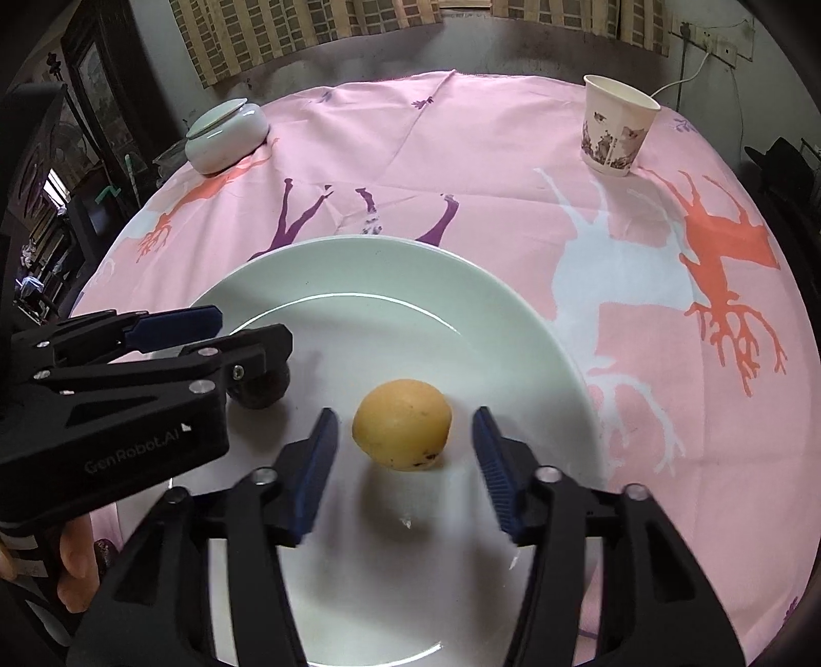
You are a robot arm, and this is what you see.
### Compared with the yellow fruit at column 403, row 420, is the plate at column 406, row 570 down or up in the picture?
down

### Is the 20 mm opening of the gripper wide enough for the yellow fruit at column 403, row 420?
No

### Looking at the frame, which way is the yellow fruit at column 403, row 420 from the pink flowered cloth at column 662, row 278, up or down?
down

### Does sliding the paper cup across to the plate at column 406, row 570 bring it closer to the camera or take it farther from the camera?
closer

### Toward the plate at column 406, row 570: must the pink flowered cloth at column 662, row 278 shift left or right in the frame?
left

### Relative to the pink flowered cloth at column 662, row 278, which way is the yellow fruit at column 403, row 420 in the photo: right or left?
left

